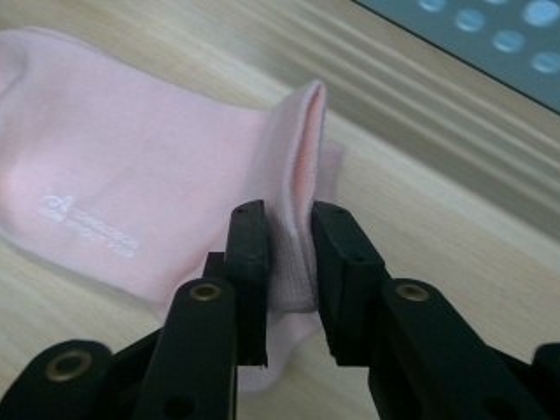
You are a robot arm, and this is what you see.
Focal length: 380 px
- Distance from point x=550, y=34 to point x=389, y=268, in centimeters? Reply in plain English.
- ~9.2 cm
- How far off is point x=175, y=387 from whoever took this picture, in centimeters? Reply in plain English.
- Roughly 4.8 cm from the viewpoint.
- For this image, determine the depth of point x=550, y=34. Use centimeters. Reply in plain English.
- Roughly 12.6 cm.
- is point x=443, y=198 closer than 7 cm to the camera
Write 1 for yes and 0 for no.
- 0
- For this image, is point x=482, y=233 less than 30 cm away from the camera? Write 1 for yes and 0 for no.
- 1
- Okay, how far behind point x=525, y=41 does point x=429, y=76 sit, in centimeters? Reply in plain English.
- Around 2.5 cm deeper.
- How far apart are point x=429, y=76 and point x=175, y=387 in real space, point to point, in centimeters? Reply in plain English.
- 15.3 cm or so.
